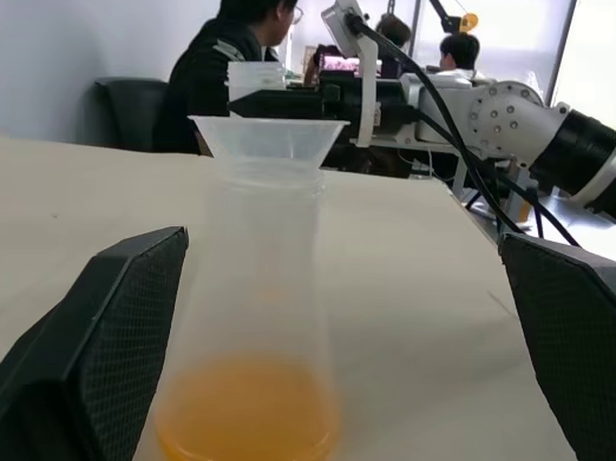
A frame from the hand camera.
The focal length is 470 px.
> The spot at pixel 592,143 is how far from the spot at pixel 175,447?
[A] 32 cm [B] 64 cm
[A] 32 cm
> The spot at pixel 592,143 is how far from the camera?
[A] 8 cm [B] 32 cm [C] 16 cm
[B] 32 cm
> Is the spot at pixel 597,131 at less than 60 cm from the camera?
[A] No [B] Yes
[B] Yes
> What distance separates the spot at pixel 587,448 from the camera?
[A] 7 cm [B] 2 cm [C] 3 cm [D] 5 cm
[A] 7 cm
> i need the depth for the spot at pixel 175,447
[A] 21 cm [B] 35 cm [C] 57 cm
[A] 21 cm
> Which is nearer in depth, the spot at pixel 591,208 or the spot at pixel 555,274?
[A] the spot at pixel 591,208 [B] the spot at pixel 555,274
[B] the spot at pixel 555,274
> How far away from the viewer does the spot at pixel 535,330 sit?
[A] 4 cm [B] 12 cm [C] 6 cm [D] 9 cm
[D] 9 cm
> I want to know how far the spot at pixel 597,131 is from the spot at pixel 535,330.
[A] 30 cm [B] 10 cm [C] 52 cm [D] 17 cm
[A] 30 cm
